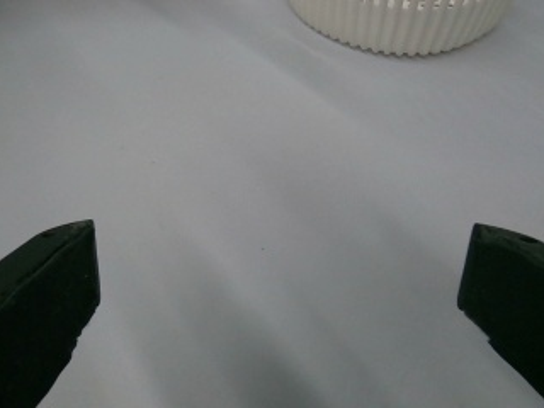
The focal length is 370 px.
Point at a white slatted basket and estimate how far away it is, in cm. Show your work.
Pixel: (412, 28)
Edge pixels: (313, 28), (492, 28)
Apparent span = 492 - 313 = 179 px
True span ≈ 10.5 cm
Distance from the camera = focal length × true span / apparent span = 370 × 10.5 / 179 = 21.7 cm
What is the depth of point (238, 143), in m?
0.201
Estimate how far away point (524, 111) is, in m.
0.191
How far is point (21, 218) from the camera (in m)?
0.190
